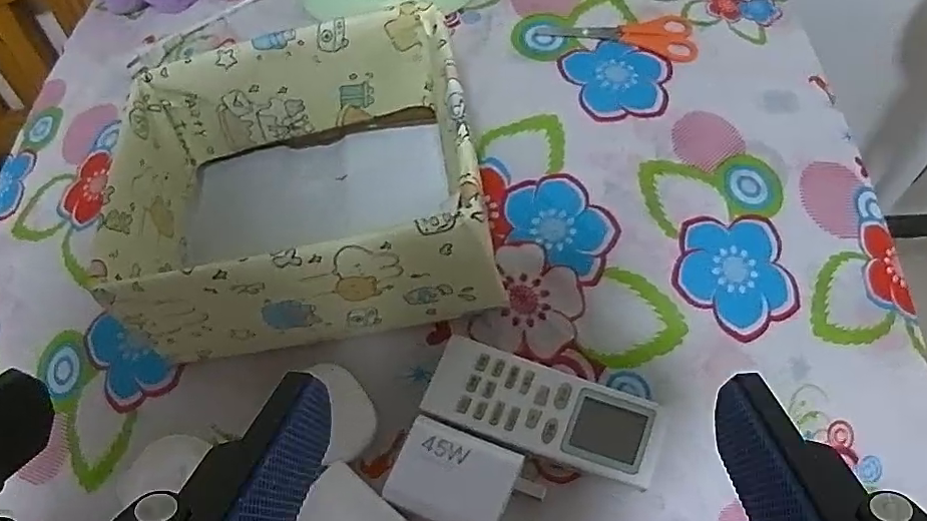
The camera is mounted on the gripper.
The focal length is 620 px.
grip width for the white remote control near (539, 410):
0.044 meters.
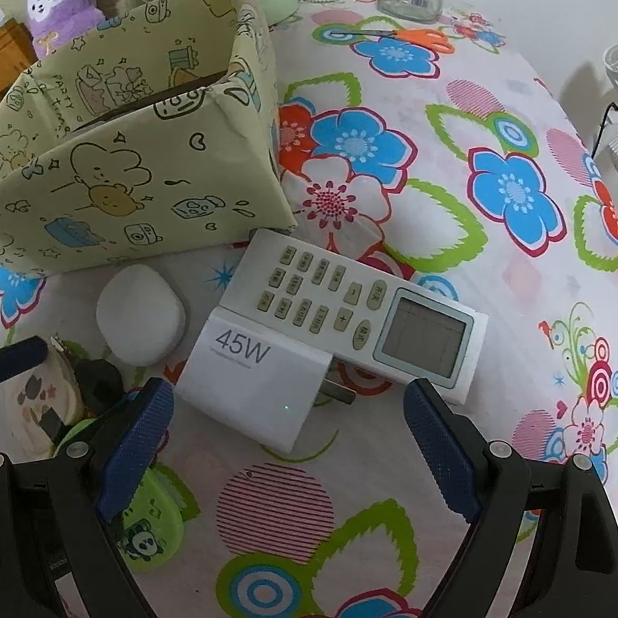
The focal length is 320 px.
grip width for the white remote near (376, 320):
0.044 meters.
